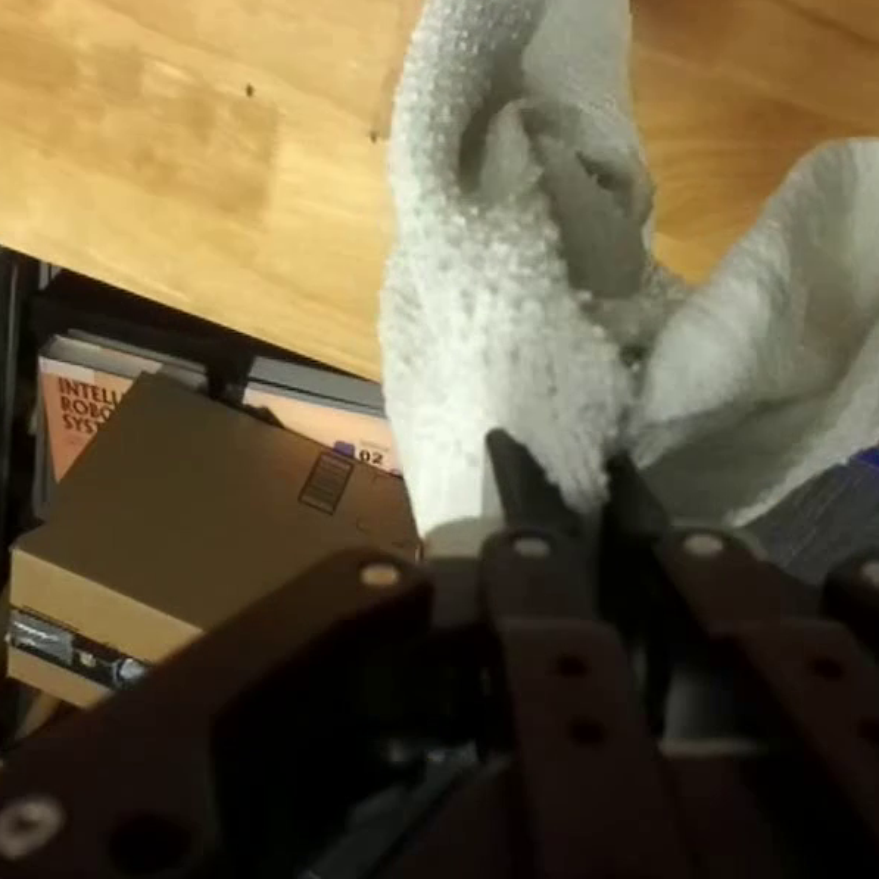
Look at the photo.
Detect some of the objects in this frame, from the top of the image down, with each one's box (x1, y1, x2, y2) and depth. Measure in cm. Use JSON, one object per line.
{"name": "book", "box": [38, 331, 206, 481], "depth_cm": 117.3}
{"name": "book", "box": [240, 358, 400, 474], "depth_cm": 108.8}
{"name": "brown cardboard box", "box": [9, 375, 418, 707], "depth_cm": 102.4}

